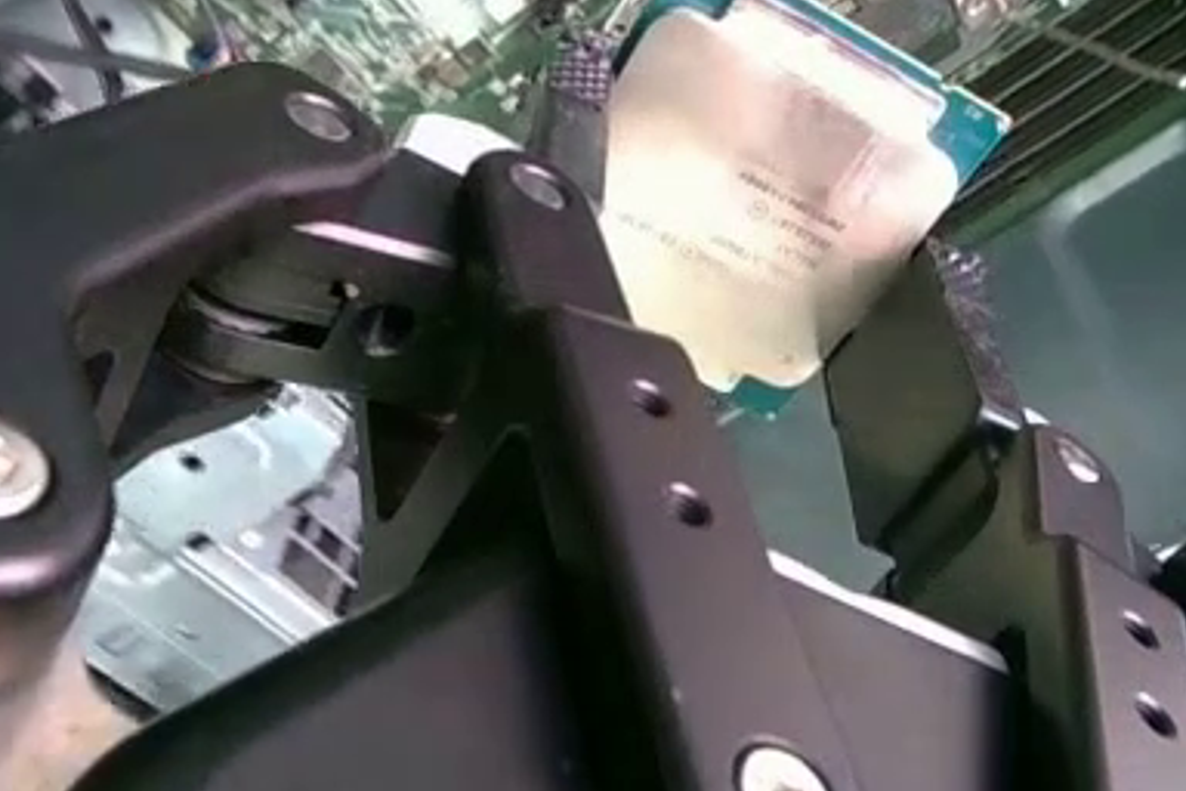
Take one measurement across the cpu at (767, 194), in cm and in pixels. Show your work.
Actual size ≈ 4.1 cm
Endpoints: (609, 99), (895, 271)
Apparent size = √((895 - 609)² + (271 - 99)²) = 334 px
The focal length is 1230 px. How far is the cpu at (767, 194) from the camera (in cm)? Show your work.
Depth = focal length × actual size / apparent size = 1230 × 4.1 / 334 = 15.1 cm
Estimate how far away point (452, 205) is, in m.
0.113
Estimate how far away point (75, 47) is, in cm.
32.8
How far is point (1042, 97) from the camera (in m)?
0.345
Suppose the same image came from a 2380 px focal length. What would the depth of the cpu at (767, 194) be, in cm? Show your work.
Depth = focal length × actual size / apparent size = 2380 × 4.1 / 334 = 29.2 cm
